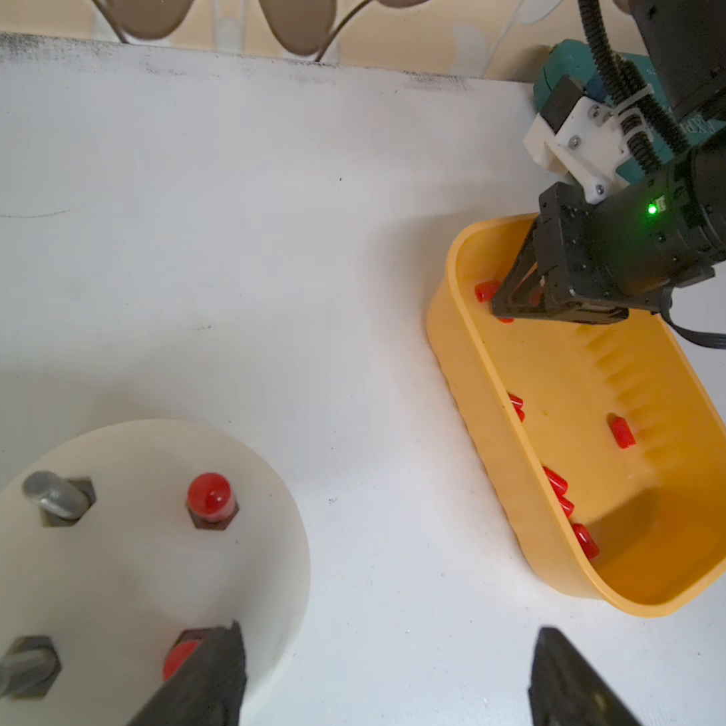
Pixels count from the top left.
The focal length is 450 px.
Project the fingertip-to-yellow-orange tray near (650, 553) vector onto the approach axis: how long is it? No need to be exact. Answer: about 17 centimeters
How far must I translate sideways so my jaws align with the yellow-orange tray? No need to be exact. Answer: right: 18 centimeters
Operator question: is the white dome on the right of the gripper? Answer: no
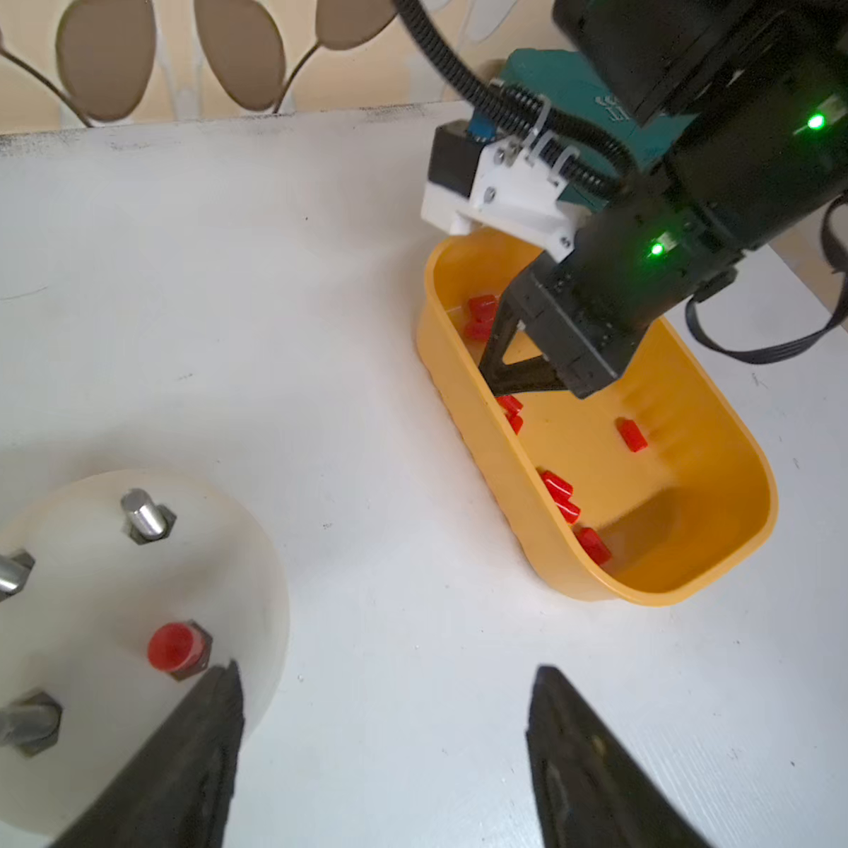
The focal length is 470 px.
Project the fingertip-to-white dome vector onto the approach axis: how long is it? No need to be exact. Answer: about 4 centimeters
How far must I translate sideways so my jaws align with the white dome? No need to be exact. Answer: left: 9 centimeters
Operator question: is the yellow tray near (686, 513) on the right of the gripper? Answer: yes
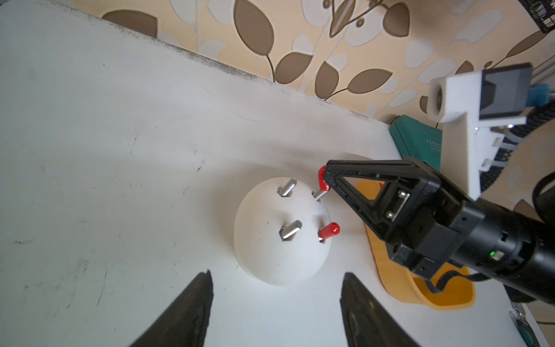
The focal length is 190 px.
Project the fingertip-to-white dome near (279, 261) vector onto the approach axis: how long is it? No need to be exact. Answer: about 7 centimeters
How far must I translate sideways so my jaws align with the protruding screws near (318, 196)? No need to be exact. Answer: right: 5 centimeters
